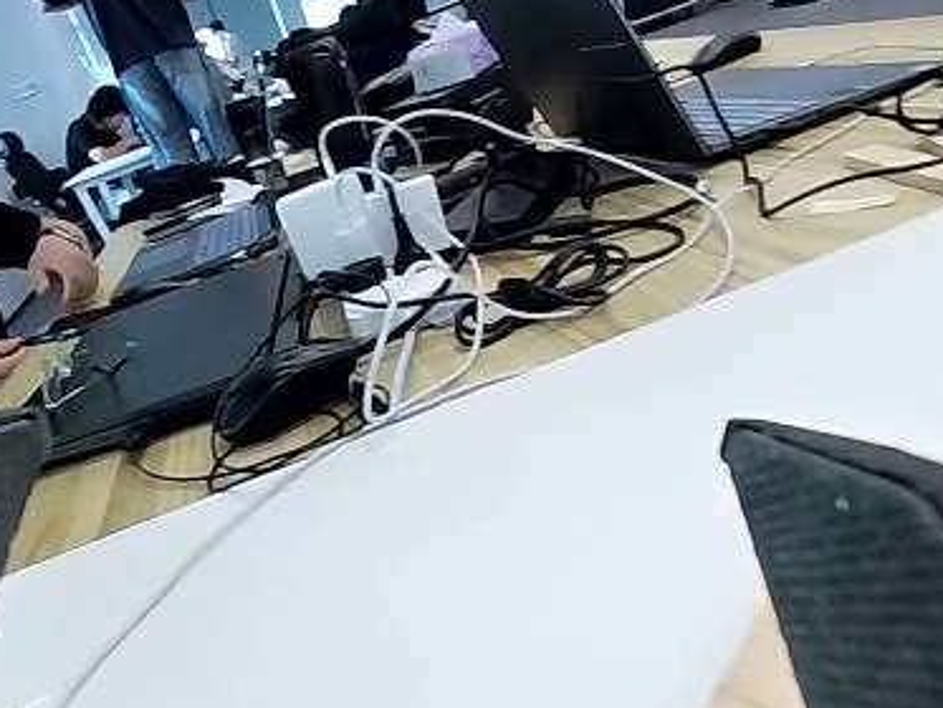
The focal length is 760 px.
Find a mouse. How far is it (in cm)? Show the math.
Position in the image: (292, 383)
Edges: (215, 421), (361, 351)
Size in the image = √((361 - 215)² + (421 - 351)²) = 162 px
Physical size ≈ 10.8 cm
Depth = focal length × physical size / size in the image = 760 × 10.8 / 162 = 50.7 cm
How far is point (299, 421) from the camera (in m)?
0.51
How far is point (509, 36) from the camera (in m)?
0.86
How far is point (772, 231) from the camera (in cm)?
53.3
